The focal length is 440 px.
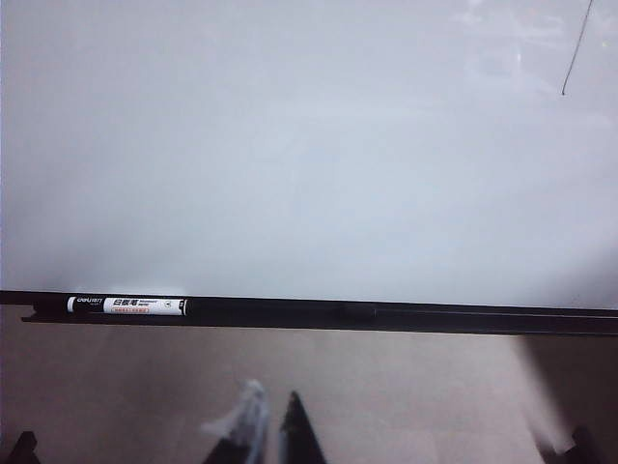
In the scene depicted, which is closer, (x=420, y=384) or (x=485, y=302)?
(x=485, y=302)

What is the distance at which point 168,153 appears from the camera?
0.367 metres

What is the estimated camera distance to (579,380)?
4.235 ft

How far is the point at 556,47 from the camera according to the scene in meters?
0.331

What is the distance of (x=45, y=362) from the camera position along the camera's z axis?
115.4 cm

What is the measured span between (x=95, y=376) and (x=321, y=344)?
2.090 ft

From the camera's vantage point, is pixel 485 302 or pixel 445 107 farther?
pixel 485 302

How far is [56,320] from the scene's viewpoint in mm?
424

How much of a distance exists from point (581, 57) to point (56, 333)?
1.244m

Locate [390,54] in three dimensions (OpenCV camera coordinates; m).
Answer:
(0.055, -0.134, 0.330)

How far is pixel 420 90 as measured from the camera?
34.5 centimetres

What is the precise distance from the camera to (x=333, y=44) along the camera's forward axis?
32.5 cm

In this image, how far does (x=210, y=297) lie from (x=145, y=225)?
0.323ft

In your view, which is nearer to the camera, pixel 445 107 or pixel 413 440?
pixel 445 107

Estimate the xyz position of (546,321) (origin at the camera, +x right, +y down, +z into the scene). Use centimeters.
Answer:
(23.9, 9.2, 46.1)

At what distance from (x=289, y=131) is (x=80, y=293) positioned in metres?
0.270

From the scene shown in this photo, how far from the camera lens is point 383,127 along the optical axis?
0.360 meters
